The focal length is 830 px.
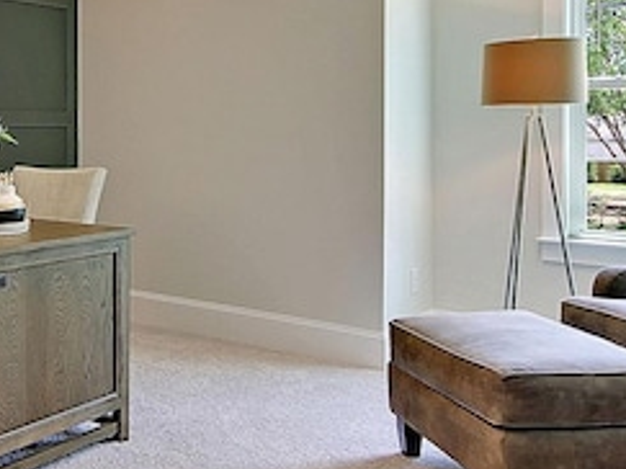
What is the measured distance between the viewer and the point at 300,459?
2.95 m

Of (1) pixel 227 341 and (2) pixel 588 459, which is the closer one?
(2) pixel 588 459

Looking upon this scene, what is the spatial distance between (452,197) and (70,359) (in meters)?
2.39

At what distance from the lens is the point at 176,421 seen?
3.22 meters

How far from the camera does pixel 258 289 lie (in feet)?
14.6

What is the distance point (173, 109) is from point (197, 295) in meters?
1.05

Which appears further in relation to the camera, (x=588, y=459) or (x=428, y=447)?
(x=428, y=447)

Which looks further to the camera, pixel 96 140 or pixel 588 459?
pixel 96 140

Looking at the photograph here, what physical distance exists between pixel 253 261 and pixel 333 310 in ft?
1.63

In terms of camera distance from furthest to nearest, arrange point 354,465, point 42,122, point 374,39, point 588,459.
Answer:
1. point 42,122
2. point 374,39
3. point 354,465
4. point 588,459

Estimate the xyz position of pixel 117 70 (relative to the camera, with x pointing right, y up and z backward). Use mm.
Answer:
(-1166, 979, -4790)

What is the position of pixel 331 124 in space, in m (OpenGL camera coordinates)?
(0.07, 0.55, -4.16)

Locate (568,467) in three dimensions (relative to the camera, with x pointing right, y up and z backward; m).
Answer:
(0.63, -0.59, -2.46)

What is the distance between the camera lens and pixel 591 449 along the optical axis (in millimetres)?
2474

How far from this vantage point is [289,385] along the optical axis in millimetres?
3777

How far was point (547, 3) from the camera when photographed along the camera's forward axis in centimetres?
418

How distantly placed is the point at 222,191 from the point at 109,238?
66.9 inches

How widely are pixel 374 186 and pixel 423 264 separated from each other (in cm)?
62

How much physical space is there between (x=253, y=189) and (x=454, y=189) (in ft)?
3.32

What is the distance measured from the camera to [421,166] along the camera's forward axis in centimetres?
443

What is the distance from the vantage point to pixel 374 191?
409cm

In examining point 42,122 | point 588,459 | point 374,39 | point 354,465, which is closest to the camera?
point 588,459

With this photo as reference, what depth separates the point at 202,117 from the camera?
14.8ft
